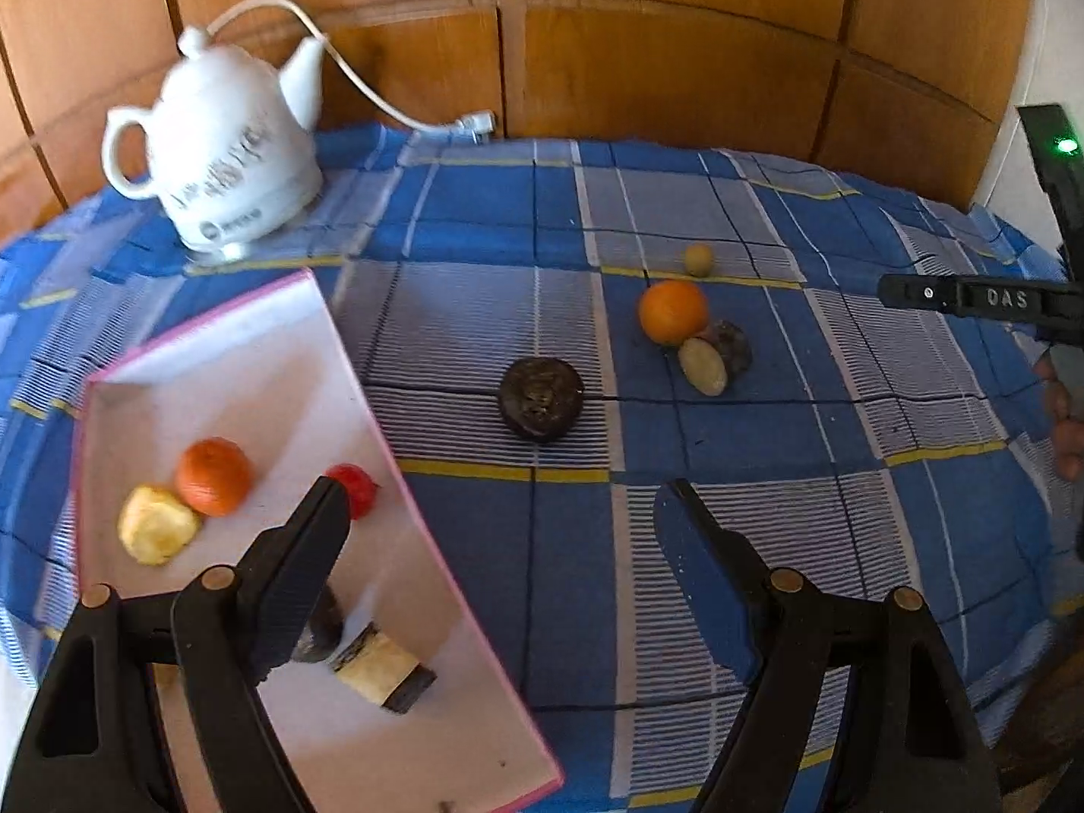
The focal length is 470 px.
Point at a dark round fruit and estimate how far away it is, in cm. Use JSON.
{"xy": [541, 396], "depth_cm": 22.1}
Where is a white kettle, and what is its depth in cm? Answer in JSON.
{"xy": [232, 160], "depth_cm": 29.0}
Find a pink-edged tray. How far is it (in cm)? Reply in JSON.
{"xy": [262, 358], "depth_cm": 26.4}
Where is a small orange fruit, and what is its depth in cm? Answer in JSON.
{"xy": [214, 476], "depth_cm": 18.1}
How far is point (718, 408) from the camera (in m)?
0.242
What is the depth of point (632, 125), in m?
0.462
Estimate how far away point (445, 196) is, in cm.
37.7
